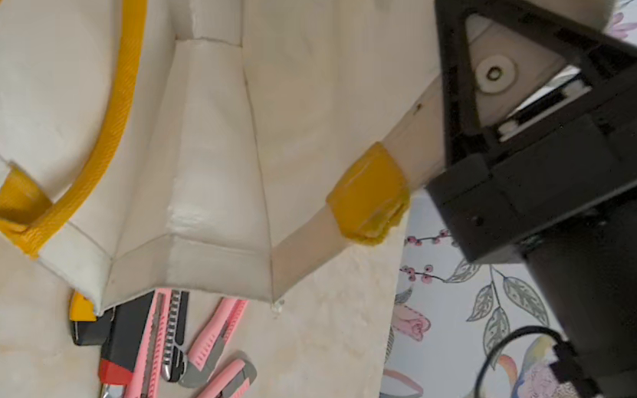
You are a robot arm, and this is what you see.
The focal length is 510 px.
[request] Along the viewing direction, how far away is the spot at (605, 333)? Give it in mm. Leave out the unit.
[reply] 170
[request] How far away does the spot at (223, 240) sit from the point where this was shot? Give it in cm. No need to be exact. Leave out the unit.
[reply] 26
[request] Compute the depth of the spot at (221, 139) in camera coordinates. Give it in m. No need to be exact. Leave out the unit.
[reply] 0.28
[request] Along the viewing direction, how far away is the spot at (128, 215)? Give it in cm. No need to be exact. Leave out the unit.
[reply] 26
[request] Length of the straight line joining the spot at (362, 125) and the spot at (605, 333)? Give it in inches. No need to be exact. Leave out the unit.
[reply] 4
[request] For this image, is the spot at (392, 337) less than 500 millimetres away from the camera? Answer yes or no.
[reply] No.
